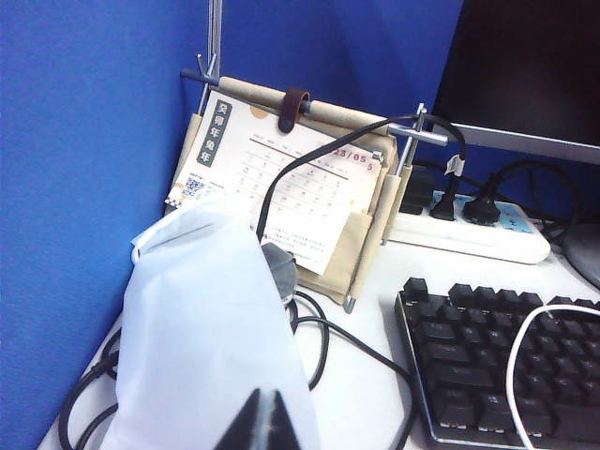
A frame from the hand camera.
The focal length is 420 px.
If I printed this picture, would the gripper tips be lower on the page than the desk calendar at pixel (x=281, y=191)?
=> yes
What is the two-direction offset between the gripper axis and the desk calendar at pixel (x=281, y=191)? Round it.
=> left: 1in; down: 3in
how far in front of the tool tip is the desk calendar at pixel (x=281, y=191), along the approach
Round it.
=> 11in
